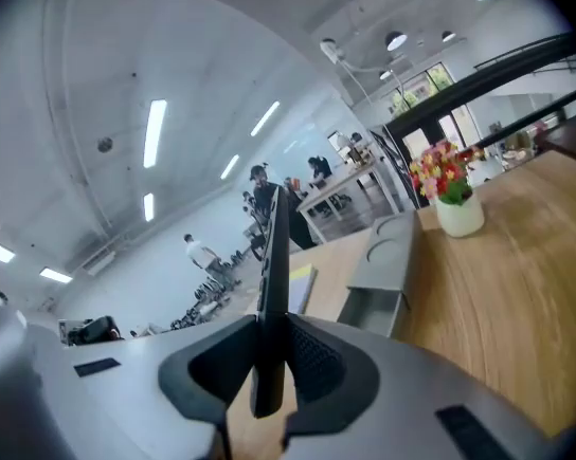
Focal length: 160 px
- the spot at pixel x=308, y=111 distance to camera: 13.9 ft
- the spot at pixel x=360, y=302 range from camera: 1.0 ft
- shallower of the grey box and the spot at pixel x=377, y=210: the grey box
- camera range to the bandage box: not in the image
